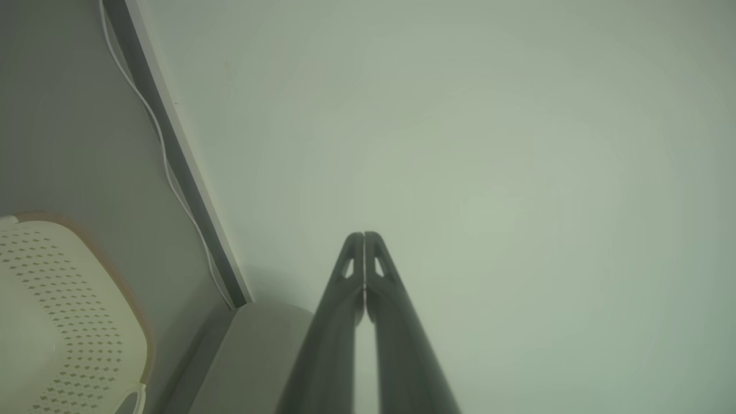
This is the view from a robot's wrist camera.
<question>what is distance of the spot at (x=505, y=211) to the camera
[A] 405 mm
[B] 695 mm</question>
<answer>[B]</answer>
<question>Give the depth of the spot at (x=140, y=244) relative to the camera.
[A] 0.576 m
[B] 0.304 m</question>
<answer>[A]</answer>
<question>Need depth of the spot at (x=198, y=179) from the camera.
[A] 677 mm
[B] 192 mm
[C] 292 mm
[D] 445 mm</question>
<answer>[A]</answer>
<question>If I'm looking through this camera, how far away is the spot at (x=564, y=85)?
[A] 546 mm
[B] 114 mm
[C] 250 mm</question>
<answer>[A]</answer>
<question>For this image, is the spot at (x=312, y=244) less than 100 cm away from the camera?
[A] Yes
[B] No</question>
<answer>[A]</answer>
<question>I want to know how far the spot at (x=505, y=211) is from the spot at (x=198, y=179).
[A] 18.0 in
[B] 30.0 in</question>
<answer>[B]</answer>
